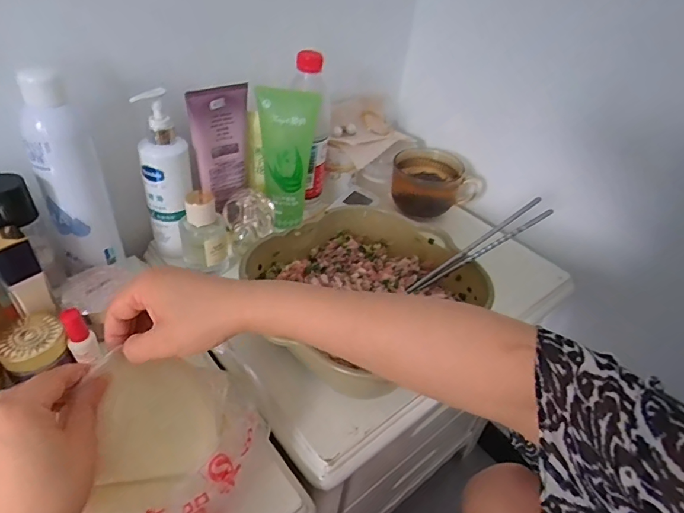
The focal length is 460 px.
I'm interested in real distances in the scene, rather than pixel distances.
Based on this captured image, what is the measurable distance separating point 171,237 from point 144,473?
290 millimetres

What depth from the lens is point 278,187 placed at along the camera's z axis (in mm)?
572

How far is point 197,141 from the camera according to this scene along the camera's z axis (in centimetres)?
51.4

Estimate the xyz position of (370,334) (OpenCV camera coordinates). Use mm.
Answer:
(19, 52, 301)

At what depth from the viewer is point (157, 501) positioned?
31.6 cm

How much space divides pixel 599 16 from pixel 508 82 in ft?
0.808

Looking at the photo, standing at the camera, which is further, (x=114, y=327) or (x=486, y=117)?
(x=486, y=117)

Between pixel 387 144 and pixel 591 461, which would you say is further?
pixel 387 144

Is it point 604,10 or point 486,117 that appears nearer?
point 604,10

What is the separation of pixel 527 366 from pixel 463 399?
0.161 feet

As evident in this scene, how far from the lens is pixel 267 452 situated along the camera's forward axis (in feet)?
1.284

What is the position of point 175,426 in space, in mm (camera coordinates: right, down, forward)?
(-126, 128, 344)

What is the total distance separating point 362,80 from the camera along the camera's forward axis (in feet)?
2.343

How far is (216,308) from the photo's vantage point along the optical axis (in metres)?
0.318

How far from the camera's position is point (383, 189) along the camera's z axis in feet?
2.326

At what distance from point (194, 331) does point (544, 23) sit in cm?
48.5

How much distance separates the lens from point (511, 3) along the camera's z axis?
541 millimetres

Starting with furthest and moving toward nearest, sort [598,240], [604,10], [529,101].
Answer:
[598,240]
[529,101]
[604,10]

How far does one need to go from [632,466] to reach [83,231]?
19.47 inches

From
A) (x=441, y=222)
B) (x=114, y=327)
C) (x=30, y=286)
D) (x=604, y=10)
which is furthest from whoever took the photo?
(x=441, y=222)

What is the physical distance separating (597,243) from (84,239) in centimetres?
83.6

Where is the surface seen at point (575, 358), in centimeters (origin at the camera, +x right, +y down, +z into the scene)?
(14.1, 6.2, 27.5)

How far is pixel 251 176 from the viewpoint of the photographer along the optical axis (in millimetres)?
591
